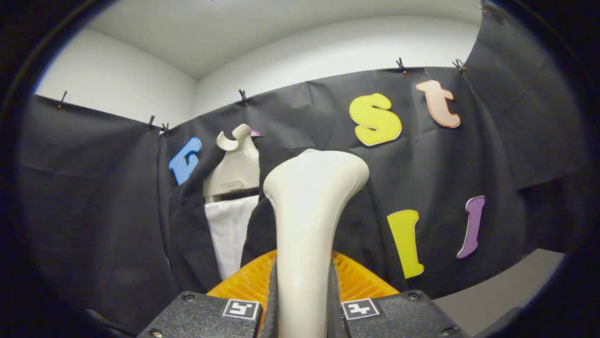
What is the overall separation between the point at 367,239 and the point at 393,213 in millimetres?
447

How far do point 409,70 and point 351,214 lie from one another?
91.5 centimetres

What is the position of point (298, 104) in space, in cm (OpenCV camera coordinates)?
(-0.9, -31.7, 78.4)

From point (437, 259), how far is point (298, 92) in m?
0.984

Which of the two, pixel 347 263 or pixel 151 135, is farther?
pixel 151 135

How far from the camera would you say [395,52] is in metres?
0.856

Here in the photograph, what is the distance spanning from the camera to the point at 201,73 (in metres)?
1.548

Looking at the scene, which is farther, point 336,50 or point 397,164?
point 336,50

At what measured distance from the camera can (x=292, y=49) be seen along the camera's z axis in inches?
47.41

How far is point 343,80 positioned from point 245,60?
44.55 inches

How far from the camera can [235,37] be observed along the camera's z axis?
121.0 centimetres

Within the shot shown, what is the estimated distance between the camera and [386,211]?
0.587 meters

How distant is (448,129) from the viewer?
583mm

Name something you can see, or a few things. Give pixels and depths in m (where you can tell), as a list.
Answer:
- cream-white garment steamer (309, 213)
- grey floor strip (508, 290)
- black jacket (190, 230): 0.255 m
- white shirt (229, 230): 0.258 m

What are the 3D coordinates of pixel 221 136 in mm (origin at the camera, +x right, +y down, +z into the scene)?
(-144, -68, 327)

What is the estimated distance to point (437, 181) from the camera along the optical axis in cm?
56.2

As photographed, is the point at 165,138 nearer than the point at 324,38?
Yes

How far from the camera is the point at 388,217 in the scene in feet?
1.896
